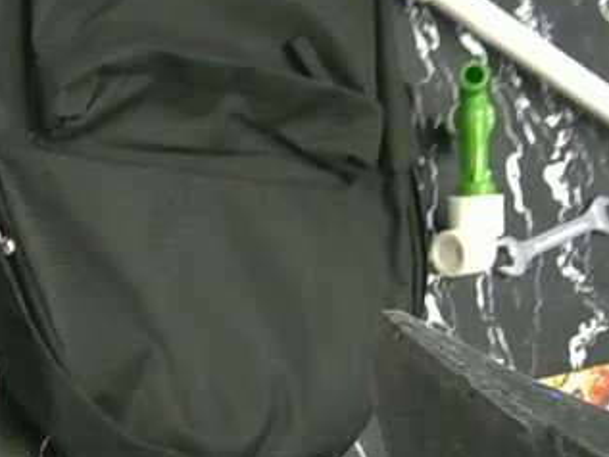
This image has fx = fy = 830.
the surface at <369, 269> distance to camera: 21 inches
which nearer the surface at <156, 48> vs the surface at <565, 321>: the surface at <156, 48>
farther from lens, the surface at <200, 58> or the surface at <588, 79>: the surface at <588, 79>
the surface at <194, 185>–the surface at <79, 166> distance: 3 inches
